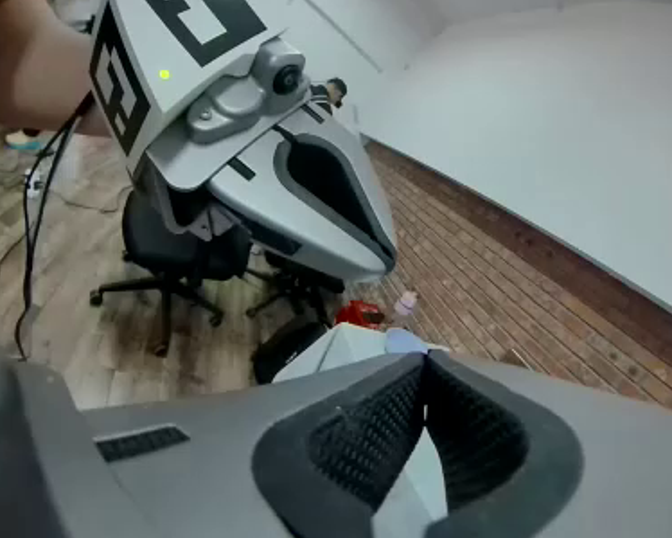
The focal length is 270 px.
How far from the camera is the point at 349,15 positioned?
2324 mm

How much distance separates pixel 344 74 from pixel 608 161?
9.800 feet

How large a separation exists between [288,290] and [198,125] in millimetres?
2168

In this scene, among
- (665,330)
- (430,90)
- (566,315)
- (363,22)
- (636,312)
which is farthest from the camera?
(363,22)

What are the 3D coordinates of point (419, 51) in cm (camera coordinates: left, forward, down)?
(-90.4, 264.2, -275.6)

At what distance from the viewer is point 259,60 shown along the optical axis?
0.337ft

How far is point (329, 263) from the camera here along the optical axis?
13.1 centimetres

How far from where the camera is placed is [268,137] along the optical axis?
123mm

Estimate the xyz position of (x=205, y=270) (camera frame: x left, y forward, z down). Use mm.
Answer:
(616, 1317, 22)

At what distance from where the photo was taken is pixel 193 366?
4.708ft

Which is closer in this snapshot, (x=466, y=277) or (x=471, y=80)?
(x=466, y=277)

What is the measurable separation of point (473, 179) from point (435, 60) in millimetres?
2009

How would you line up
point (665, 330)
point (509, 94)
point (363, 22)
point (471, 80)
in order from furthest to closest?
point (363, 22) → point (471, 80) → point (509, 94) → point (665, 330)

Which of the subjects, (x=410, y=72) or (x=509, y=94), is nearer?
(x=509, y=94)

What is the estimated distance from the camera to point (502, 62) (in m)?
1.390

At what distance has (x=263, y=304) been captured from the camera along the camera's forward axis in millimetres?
2048

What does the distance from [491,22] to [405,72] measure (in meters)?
1.255

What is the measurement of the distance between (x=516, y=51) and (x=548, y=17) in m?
0.472

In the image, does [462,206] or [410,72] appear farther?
[410,72]

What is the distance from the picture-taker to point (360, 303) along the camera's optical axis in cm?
174.8

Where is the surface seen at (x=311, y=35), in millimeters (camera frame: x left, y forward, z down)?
(450, 2426, -2534)

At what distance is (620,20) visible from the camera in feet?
1.913

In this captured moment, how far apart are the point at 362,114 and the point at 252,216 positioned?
11.415 ft
